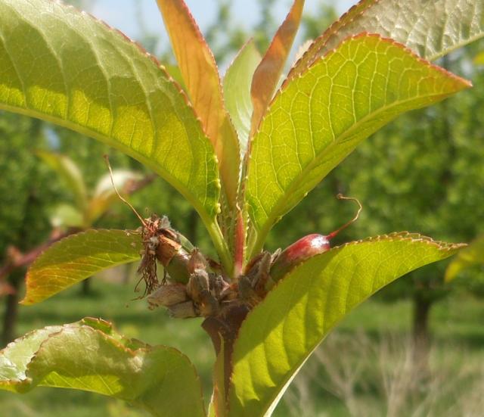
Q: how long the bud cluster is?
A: 3.7 centimeters
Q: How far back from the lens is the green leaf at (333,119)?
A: 17.1 centimeters
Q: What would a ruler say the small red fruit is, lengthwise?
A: 2.1 centimeters
